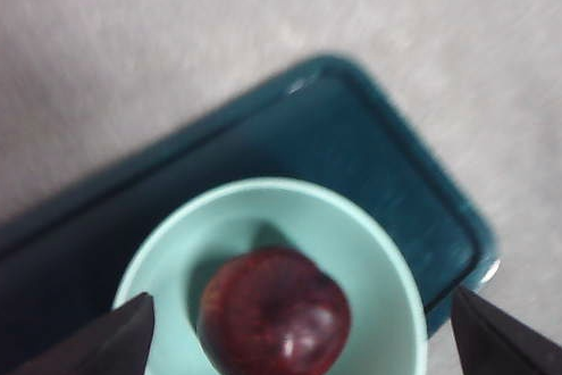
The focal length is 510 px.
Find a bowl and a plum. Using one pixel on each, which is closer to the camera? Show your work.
Bowl: at (378, 277), depth: about 22.7 cm
Plum: at (299, 297), depth: about 20.0 cm
Depths: 20.0 < 22.7
Closer: plum
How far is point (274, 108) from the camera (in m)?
0.291
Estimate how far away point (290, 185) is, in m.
0.217
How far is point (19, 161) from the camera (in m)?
0.244
